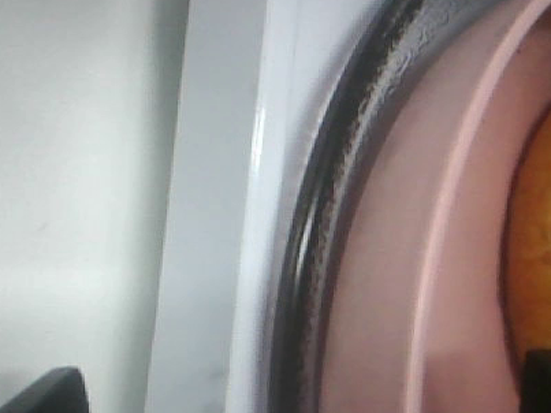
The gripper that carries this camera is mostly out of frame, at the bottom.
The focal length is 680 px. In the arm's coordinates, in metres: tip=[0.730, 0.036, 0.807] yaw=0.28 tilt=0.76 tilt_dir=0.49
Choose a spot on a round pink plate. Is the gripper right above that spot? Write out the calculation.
Round pink plate: at (406, 335)
Going straight down, the gripper lands at: (298, 405)
Gap right in the picture ≈ 0.002 m
Gap up in the picture ≈ 0.018 m
Picture right, in the arm's axes = (cos(yaw), sin(yaw)) = (cos(0.28), sin(0.28)) = (0.961, 0.276)
Picture up, in the arm's axes = (-sin(yaw), cos(yaw)) = (-0.276, 0.961)
Move = gap right × picture right + gap up × picture up = 0.002 × (0.961, 0.276) + 0.018 × (-0.276, 0.961) = (-0.003, 0.018) m
New position = tip + move = (0.730, 0.036) + (-0.003, 0.018) = (0.727, 0.054) m
Length of the move = √((-0.003)² + 0.018²) = 0.018 m
Lined up (within 0.02 m)? 0.018 < 0.02, so yes
